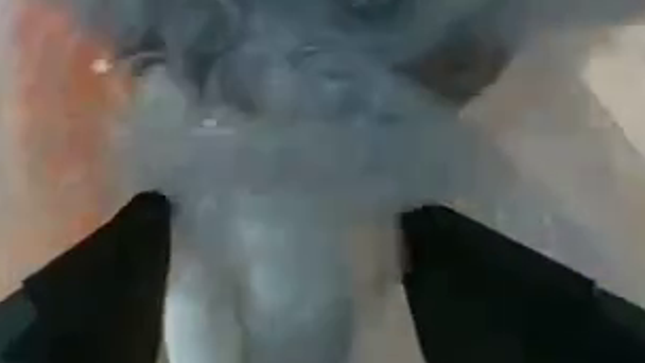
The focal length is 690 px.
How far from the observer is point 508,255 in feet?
0.292

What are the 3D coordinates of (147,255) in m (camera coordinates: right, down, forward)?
(-0.022, 0.010, 0.087)

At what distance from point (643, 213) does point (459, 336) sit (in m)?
0.187

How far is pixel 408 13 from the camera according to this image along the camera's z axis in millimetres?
97

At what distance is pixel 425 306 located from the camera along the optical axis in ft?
0.330

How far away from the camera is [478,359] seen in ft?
0.284

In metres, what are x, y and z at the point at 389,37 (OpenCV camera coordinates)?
(0.009, -0.020, 0.098)

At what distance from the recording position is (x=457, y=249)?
0.091 meters

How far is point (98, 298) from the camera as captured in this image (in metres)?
0.070

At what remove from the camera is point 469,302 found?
3.45 inches

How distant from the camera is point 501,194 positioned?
0.242m

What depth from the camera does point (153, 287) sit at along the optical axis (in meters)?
0.092

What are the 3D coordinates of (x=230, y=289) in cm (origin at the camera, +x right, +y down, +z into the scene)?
(-1.3, 1.5, 9.7)
